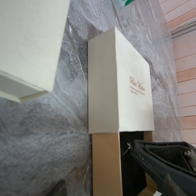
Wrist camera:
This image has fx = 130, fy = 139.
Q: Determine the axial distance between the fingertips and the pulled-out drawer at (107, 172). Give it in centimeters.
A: 1.4
